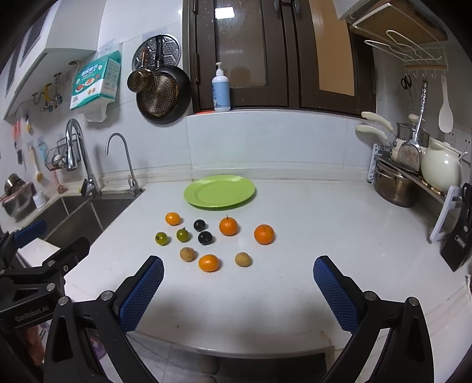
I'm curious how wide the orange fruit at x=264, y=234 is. I'd estimate 40 mm.
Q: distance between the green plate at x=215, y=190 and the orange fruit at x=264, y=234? ~283 mm
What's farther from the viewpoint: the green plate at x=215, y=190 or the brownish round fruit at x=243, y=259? The green plate is farther.
